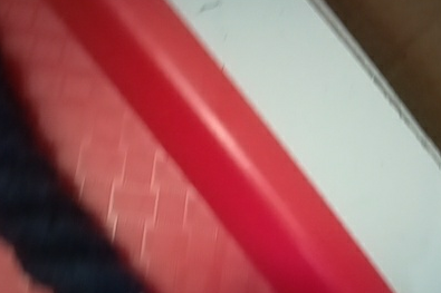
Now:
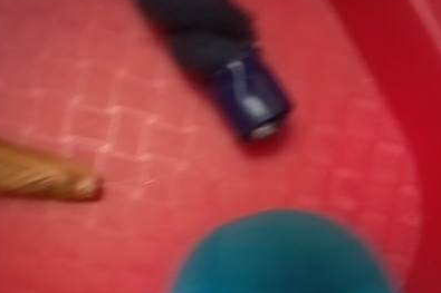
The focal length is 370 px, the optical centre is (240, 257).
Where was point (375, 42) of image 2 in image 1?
[264, 260]
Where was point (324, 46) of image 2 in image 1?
[218, 262]
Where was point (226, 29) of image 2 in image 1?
[109, 291]
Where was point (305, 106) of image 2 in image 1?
out of view
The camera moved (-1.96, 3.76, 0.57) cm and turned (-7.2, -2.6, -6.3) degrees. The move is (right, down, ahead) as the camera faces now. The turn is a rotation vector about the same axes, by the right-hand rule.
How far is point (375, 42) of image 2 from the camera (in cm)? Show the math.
In image 1: (264, 260)
Lens distortion: too large to triangulate
Depth ≈ 7.7 cm
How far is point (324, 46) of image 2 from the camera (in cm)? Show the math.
In image 1: (218, 262)
Lens distortion: too large to triangulate
Depth ≈ 8.1 cm
